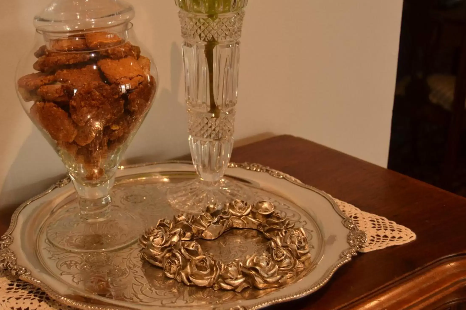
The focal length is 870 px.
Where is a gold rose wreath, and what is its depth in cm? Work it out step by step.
Location: (236, 272)
Edges: (139, 243), (308, 249)
Size in pixels = sqrt((308 - 139)^2 + (249 - 243)^2) = 169 px
Actual size: about 16.4 cm
Depth = focal length * actual size / size in pixels = 870 * 16.4 / 169 = 84.4 cm
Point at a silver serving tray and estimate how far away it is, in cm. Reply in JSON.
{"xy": [150, 281], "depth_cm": 82.7}
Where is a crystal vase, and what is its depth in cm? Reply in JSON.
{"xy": [209, 83], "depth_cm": 93.5}
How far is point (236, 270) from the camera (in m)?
0.810
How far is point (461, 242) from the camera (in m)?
0.876
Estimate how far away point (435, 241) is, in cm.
88.1
